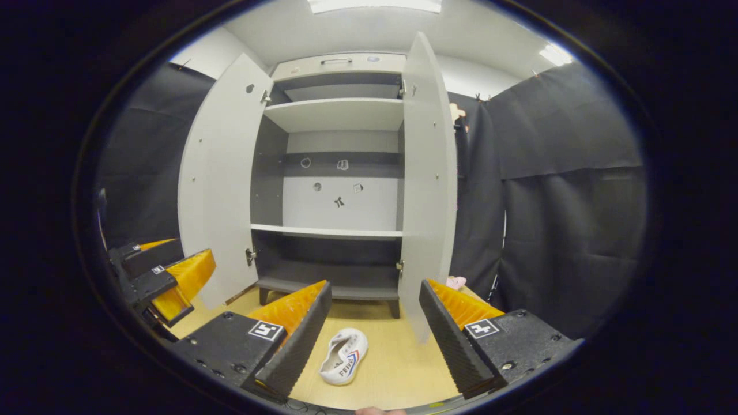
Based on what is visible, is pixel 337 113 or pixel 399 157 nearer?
pixel 337 113

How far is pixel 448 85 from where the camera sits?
0.995m

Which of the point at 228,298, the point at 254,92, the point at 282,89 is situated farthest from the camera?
the point at 282,89

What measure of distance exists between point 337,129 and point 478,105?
1.094 m

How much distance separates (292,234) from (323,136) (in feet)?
1.644

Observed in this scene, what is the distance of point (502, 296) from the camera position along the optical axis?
89.0cm

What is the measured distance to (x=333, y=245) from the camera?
0.738 m

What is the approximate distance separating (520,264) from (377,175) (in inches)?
40.73

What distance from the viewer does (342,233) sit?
1.554 feet

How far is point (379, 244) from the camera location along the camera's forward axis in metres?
0.738

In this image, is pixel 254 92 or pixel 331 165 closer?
pixel 254 92

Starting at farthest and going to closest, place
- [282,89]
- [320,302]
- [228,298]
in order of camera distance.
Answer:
[282,89], [228,298], [320,302]

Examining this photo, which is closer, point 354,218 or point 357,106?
point 357,106

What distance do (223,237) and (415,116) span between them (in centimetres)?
57.0

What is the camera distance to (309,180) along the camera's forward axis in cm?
74.4

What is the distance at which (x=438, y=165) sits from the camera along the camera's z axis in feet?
0.827

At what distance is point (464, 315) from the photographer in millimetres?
85

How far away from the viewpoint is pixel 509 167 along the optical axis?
0.873 m

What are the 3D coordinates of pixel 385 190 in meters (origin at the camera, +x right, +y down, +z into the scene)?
(0.063, -0.100, 0.747)

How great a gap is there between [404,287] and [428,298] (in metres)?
0.318

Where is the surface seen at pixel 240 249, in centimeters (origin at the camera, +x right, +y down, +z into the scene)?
(-36.5, 11.9, 41.9)

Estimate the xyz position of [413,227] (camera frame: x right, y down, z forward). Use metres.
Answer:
(0.090, 0.037, 0.376)

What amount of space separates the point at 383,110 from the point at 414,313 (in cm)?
66.3
